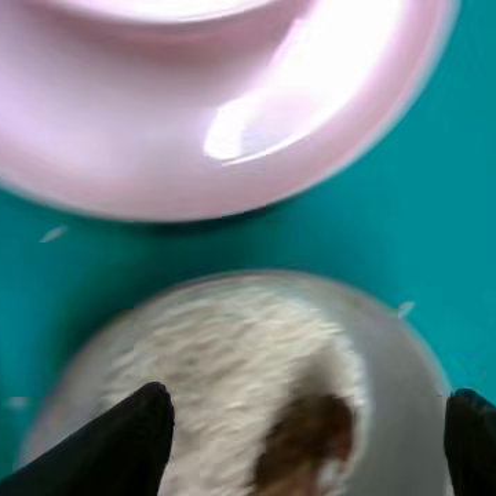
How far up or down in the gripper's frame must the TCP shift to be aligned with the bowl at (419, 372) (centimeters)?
down by 3.9 cm
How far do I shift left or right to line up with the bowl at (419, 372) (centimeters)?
right by 4.0 cm
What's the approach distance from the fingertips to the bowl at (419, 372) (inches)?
approx. 2.1 in
